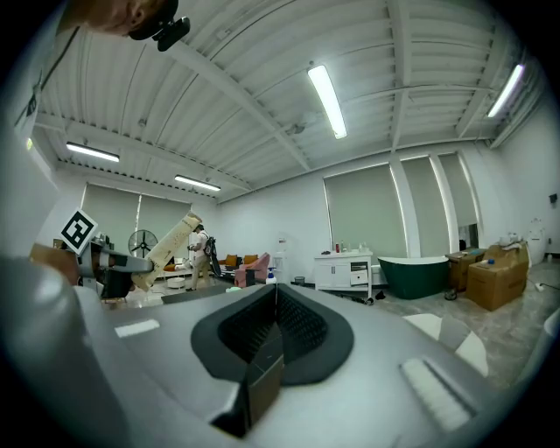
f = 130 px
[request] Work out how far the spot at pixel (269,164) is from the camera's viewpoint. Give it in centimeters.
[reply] 305 centimetres
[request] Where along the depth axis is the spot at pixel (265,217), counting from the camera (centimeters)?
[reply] 383 centimetres
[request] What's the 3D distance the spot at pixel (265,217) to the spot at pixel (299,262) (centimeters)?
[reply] 160 centimetres
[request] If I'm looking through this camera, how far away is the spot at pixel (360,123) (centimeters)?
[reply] 178 centimetres
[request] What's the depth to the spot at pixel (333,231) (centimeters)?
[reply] 283 centimetres
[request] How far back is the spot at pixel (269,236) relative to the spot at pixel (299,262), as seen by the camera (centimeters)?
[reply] 58 centimetres
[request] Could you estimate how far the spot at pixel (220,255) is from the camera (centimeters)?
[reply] 465 centimetres
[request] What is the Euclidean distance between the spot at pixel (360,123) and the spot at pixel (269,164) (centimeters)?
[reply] 211 centimetres
